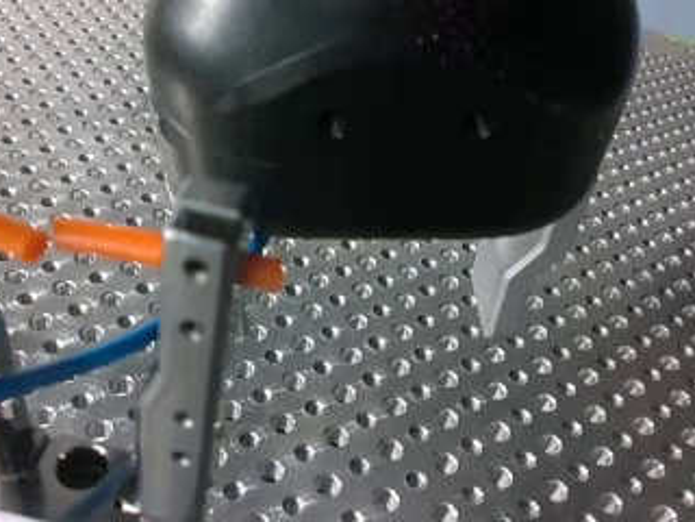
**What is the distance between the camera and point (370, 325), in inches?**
11.1

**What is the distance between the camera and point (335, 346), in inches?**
10.6

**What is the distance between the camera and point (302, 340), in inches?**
10.7

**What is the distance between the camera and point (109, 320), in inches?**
10.1

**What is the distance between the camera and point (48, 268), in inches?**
10.8

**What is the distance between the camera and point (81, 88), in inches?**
15.1

